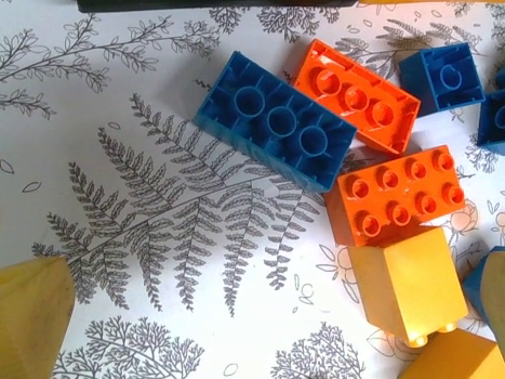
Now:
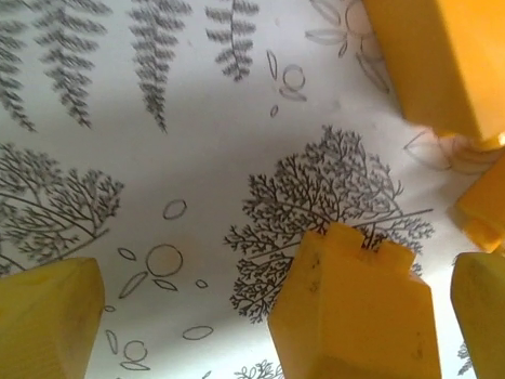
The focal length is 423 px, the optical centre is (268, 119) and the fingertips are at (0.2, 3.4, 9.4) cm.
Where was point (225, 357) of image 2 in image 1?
out of view
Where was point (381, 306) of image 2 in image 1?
out of view
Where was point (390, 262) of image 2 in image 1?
out of view
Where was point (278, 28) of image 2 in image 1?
[302, 261]
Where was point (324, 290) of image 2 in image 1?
out of view
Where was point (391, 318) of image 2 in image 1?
out of view
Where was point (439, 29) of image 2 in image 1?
[388, 280]
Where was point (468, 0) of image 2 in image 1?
[402, 268]
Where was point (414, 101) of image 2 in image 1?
[372, 312]
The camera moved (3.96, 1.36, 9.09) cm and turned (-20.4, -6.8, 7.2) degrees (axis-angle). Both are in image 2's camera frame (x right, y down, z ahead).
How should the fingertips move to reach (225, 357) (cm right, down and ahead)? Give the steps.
In image 1: out of view, so can't triangulate
Depth ≈ 11.5 cm
Right of the camera = (x − centre x) × depth ÷ focal length = (225 − 268) × 11.5 ÷ 423 = -1.2 cm
Down from the camera = (y − centre y) × depth ÷ focal length = (357 − 119) × 11.5 ÷ 423 = 6.5 cm
Offset = (right, down, depth) − fingertips = (-1.2, 6.5, 11.5) − (0.2, 3.4, 9.4) = (-1.4, 3.1, 2.1) cm
Between the fingers? no
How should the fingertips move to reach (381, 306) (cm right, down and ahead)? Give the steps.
In image 1: out of view, so can't triangulate
Depth ≈ 9.3 cm
Right of the camera = (x − centre x) × depth ÷ focal length = (381 − 268) × 9.3 ÷ 423 = 2.5 cm
Down from the camera = (y − centre y) × depth ÷ focal length = (306 − 119) × 9.3 ÷ 423 = 4.1 cm
Offset = (right, down, depth) − fingertips = (2.5, 4.1, 9.3) − (0.2, 3.4, 9.4) = (2.3, 0.7, -0.1) cm
Between the fingers? maybe
